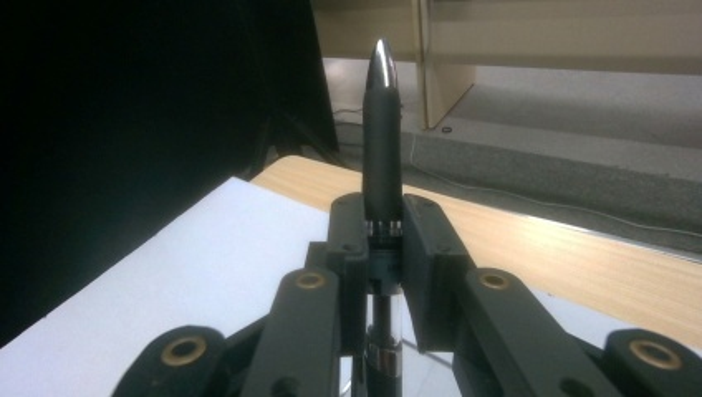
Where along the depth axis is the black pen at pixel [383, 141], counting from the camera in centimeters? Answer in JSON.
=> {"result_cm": 8.6}
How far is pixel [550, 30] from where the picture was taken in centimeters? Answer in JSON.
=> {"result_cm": 127.9}
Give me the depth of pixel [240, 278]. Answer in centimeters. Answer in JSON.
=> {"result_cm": 34.8}
